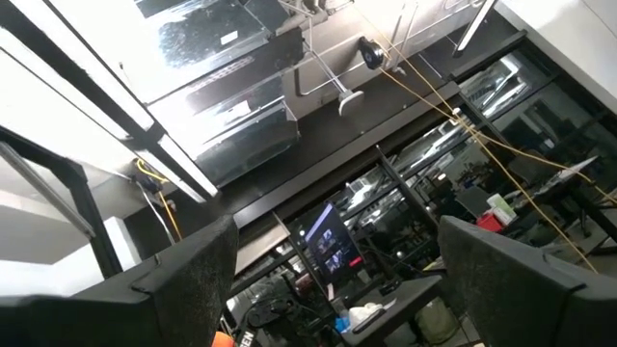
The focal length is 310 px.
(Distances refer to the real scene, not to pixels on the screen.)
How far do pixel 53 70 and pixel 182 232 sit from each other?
2673 millimetres

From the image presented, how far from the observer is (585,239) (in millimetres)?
3149

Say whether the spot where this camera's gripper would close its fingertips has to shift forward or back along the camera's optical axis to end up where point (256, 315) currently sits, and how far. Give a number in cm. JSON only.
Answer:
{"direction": "forward", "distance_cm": 58.3}

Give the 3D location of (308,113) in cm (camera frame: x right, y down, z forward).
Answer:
(-6.4, -75.0, 386.6)

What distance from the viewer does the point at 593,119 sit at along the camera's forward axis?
3.94m

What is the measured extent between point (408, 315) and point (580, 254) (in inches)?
107.67

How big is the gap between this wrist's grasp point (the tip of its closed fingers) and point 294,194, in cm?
342.5

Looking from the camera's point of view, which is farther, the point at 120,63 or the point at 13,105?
the point at 13,105

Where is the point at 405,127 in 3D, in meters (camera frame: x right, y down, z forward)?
(1.097, -0.555, 3.751)

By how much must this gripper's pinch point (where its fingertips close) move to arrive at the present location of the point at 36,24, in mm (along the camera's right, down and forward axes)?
(-809, -447, 777)

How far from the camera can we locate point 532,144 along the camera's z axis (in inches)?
160.65

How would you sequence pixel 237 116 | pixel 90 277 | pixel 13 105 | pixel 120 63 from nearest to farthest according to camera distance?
pixel 120 63, pixel 13 105, pixel 237 116, pixel 90 277

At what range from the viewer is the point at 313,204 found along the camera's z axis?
3.63m

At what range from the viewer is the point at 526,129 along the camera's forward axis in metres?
4.15

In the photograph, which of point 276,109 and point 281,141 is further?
point 281,141

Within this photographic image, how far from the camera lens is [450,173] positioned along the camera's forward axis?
3899 mm

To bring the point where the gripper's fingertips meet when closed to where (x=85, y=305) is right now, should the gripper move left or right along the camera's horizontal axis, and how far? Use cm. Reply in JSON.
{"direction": "left", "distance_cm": 4.3}

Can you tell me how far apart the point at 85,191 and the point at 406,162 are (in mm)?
3582

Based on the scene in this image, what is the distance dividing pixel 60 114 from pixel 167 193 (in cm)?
147.4

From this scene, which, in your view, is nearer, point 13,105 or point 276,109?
point 13,105

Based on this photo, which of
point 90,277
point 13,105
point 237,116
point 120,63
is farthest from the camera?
point 90,277

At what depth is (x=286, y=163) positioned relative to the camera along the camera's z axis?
11.952 ft

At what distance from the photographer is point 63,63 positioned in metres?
1.02

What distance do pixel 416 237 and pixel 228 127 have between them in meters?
2.40

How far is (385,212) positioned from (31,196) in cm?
346.9

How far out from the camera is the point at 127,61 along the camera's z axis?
67.91 inches

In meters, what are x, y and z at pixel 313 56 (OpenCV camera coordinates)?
(-0.004, -1.173, 3.110)
